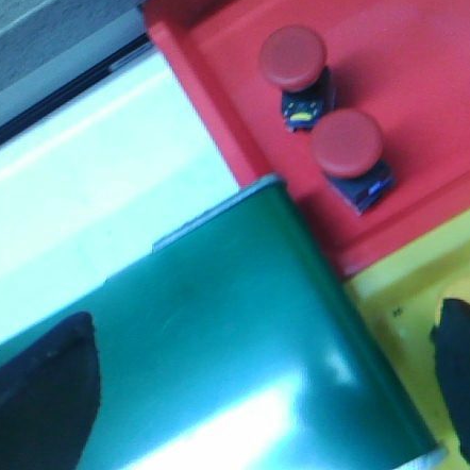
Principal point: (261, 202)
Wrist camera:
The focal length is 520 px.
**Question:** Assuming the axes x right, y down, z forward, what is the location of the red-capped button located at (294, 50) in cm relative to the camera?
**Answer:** (1.8, -8.3, 28.5)

